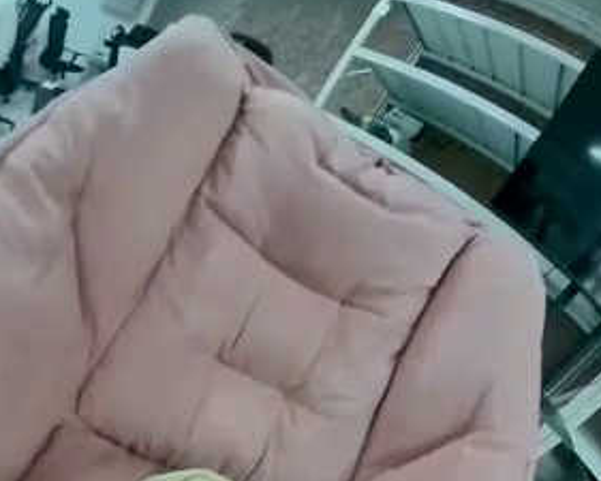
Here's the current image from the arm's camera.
* **farther from lens, pixel <527, 407> or pixel <364, 125>:** Pixel <364, 125>.
* **distance to pixel <362, 462> minus distance to pixel <178, 458>:** 5.4 cm.
* **farther from camera (pixel <371, 114> vs pixel <426, 452>):** Pixel <371, 114>.
* **pixel <525, 385> depth from viewpoint:** 33.3 cm.
* **true distance pixel <371, 114> to pixel <527, 407>:** 239.8 cm.
